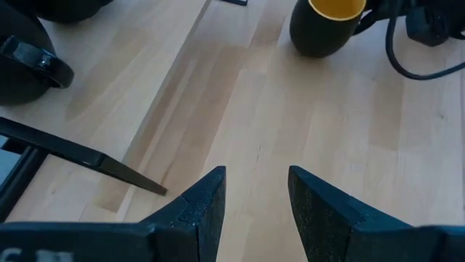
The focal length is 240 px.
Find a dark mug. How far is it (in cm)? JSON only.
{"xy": [325, 19], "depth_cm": 33.1}
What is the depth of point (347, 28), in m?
0.340
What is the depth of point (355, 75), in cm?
41.6
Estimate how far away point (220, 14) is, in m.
0.469
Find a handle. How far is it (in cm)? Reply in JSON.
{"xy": [41, 61], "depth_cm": 18.8}
